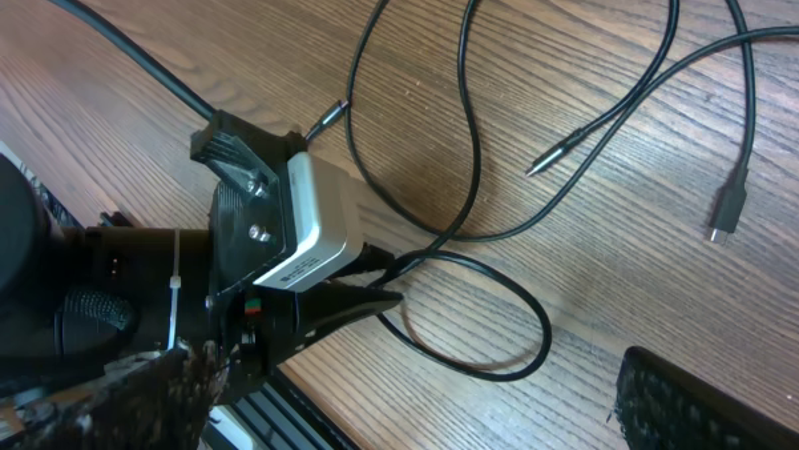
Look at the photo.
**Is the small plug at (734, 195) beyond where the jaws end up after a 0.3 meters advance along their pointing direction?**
nope

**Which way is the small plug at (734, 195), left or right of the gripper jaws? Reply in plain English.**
Looks like right.

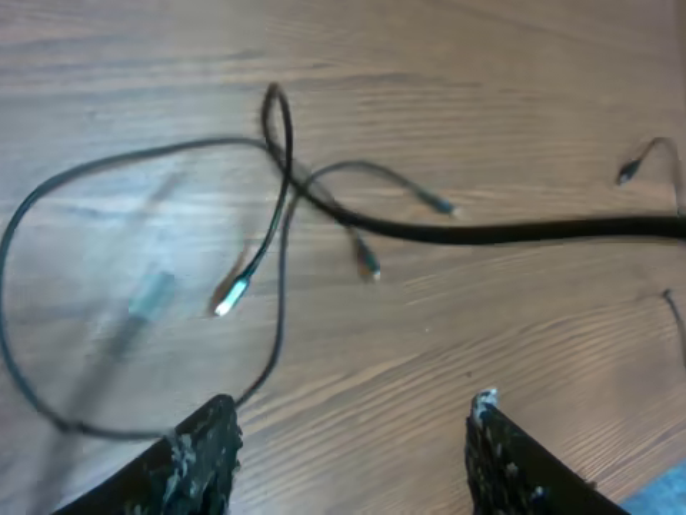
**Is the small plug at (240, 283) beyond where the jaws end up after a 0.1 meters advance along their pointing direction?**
yep

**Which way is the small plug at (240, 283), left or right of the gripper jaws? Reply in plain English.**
Looks like left.

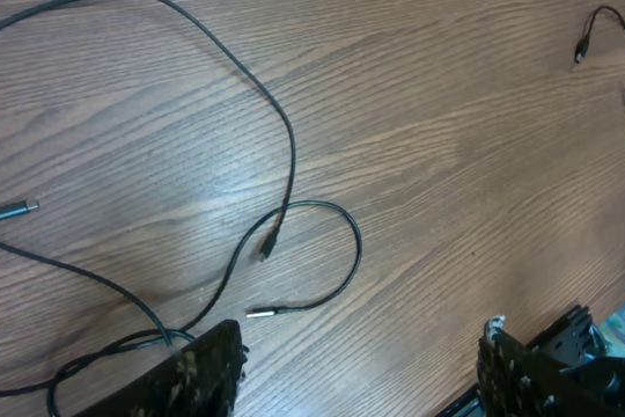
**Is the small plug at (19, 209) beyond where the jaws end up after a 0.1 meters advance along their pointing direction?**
yep

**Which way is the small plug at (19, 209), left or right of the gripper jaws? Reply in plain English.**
Looks like left.

